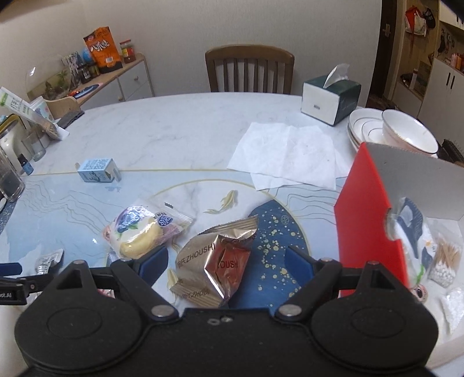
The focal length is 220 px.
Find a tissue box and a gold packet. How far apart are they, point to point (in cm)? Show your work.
Tissue box: pixel (329, 105), depth ≈ 36.5 cm
Gold packet: pixel (211, 262), depth ≈ 17.0 cm
Offset across the image ≈ 31.9 cm
Depth offset = 36.5 - 17.0 = 19.5 cm
Distance = sqrt(offset across the image^2 + depth offset^2) = sqrt(31.9^2 + 19.5^2) = 37.4 cm
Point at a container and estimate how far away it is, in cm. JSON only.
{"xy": [126, 45], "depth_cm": 84.4}
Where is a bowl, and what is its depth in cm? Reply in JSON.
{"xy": [403, 131], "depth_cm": 26.7}
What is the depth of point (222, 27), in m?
0.828
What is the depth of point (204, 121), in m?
0.426
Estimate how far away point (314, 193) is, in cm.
28.3
